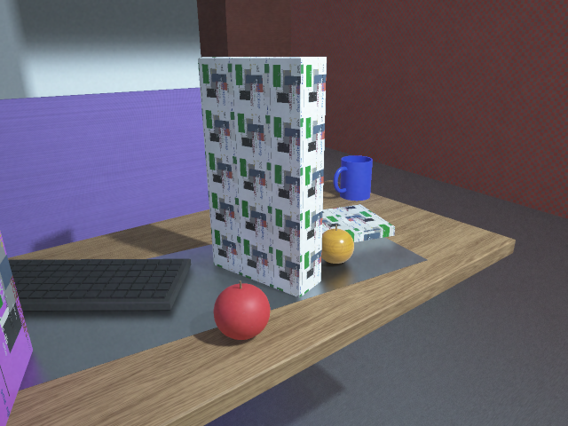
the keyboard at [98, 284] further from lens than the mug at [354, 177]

no

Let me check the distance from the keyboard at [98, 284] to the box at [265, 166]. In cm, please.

29.8 cm

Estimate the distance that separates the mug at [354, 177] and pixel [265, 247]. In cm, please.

42.8 cm

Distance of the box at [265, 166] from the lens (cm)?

56.4 cm

